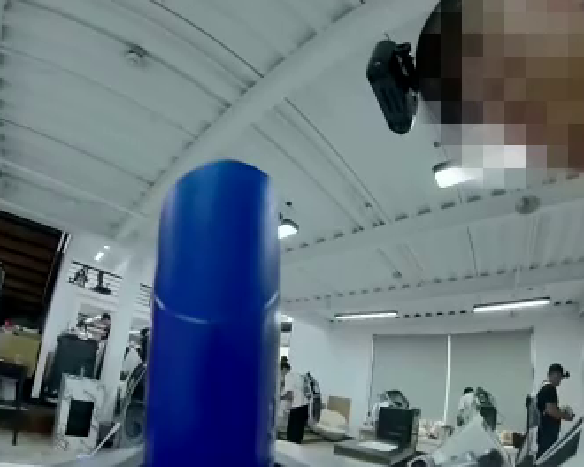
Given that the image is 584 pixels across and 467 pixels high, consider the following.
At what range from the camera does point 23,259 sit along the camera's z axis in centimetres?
280.9

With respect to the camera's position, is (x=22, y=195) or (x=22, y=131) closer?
(x=22, y=131)

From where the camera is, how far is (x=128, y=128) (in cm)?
194.8

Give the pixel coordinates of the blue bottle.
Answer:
(206, 425)

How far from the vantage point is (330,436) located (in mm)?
5022

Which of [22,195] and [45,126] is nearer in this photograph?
[45,126]

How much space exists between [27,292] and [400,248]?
5.712 meters

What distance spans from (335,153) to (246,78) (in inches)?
35.40

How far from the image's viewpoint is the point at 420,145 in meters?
2.175

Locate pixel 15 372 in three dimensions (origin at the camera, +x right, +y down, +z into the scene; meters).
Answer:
(-2.565, 1.175, 1.400)

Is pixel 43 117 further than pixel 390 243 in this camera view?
No

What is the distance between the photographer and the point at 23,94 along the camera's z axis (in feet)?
4.650

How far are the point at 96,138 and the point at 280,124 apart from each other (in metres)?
1.547

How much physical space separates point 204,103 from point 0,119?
72.29 inches

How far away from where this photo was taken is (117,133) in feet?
6.490

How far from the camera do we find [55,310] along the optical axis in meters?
2.468

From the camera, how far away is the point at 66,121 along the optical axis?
5.728ft

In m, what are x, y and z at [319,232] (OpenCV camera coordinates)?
(0.329, -0.015, 3.396)
